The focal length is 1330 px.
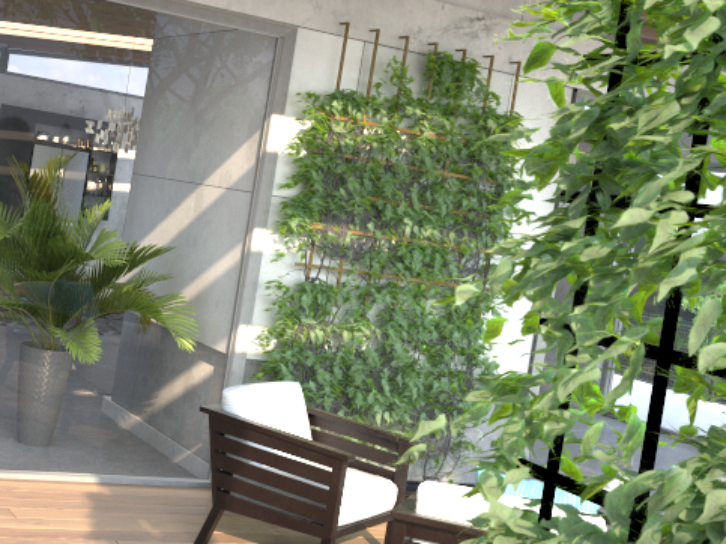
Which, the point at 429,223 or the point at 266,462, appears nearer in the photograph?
the point at 266,462

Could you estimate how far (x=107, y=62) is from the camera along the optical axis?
22.9 feet

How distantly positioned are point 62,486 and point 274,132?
88.4 inches

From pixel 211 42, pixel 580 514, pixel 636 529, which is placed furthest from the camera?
pixel 211 42

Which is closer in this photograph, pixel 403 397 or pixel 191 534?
pixel 191 534

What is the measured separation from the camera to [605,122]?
1.92 meters

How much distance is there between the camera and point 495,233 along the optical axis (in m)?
8.12

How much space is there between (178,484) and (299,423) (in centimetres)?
110

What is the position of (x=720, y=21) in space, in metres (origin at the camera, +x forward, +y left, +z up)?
(1.72, -0.46, 0.32)

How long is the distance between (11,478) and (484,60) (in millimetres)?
3674

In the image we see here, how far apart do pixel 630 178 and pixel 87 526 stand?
16.2 feet

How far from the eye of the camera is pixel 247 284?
7.50 m

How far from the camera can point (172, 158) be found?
285 inches

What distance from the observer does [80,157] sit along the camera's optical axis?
699cm

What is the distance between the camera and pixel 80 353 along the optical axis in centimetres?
712

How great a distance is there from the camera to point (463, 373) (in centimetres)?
813

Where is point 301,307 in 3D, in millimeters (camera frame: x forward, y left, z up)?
(7555, 351, -199)

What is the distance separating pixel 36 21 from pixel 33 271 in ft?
4.27

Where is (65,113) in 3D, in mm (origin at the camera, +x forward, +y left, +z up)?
(6918, 1564, 833)

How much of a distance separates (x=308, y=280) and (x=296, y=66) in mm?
1213

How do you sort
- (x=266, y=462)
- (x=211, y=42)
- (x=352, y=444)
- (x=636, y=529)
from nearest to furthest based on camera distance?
(x=636, y=529), (x=266, y=462), (x=352, y=444), (x=211, y=42)

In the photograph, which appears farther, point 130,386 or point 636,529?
point 130,386

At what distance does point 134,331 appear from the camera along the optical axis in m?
7.25
